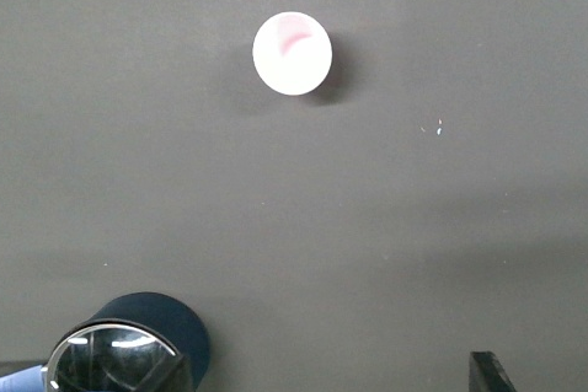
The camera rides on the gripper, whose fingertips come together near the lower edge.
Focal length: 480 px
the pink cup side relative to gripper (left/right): Left
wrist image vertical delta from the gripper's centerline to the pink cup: Up 18.7 centimeters
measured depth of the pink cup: 49.2 centimeters
